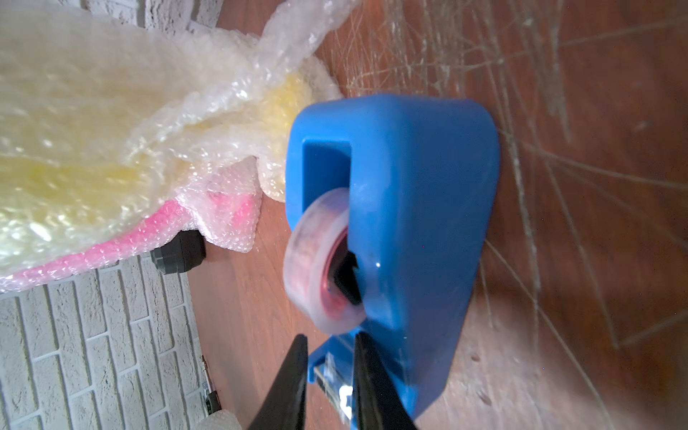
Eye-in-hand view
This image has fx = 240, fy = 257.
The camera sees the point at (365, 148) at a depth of 0.06 m.
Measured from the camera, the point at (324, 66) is 0.13 m away.
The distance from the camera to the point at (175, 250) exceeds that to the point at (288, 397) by 0.36 m.
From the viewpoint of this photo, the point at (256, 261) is 0.27 m away.
